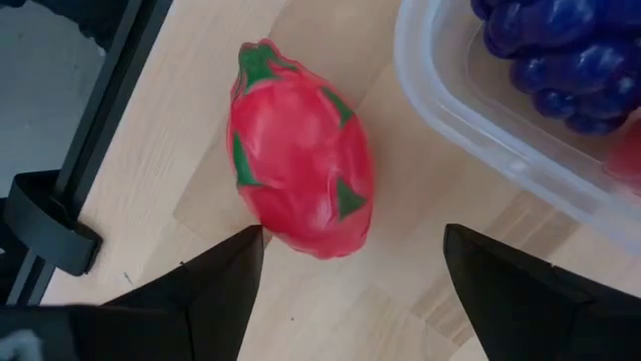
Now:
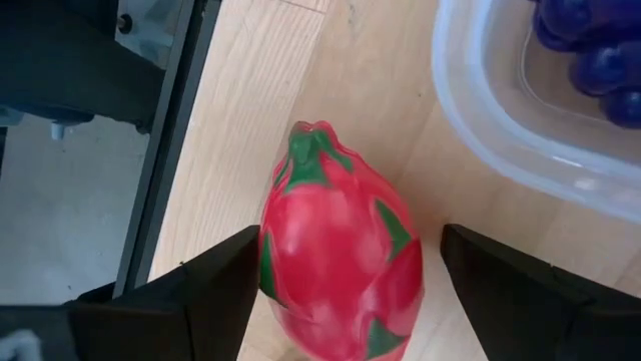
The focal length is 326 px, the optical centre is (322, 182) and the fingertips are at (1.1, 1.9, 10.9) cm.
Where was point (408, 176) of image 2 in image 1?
[361, 112]
